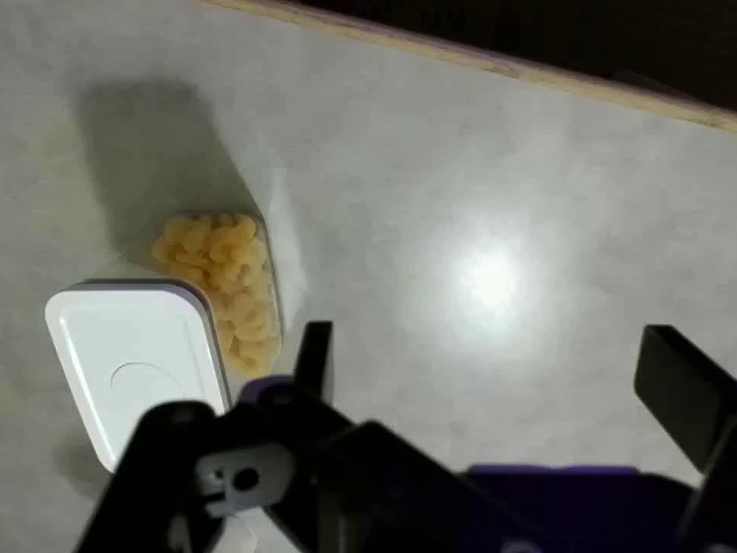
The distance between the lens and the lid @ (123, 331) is 361 millimetres.
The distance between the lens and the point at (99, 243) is 529 millimetres.
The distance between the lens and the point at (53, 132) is 483 millimetres.
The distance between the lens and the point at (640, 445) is 552 millimetres.
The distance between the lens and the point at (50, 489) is 702 millimetres.
